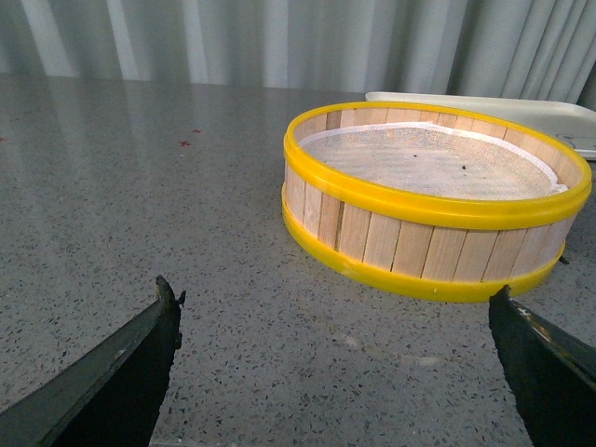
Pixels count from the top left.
pixel <335, 243>/pixel <531, 145> farther from lens ... pixel <531, 145>
pixel <234, 238> or pixel <521, 176> nearer camera ... pixel <234, 238>
pixel <142, 182> z distance from camera ... 344 mm
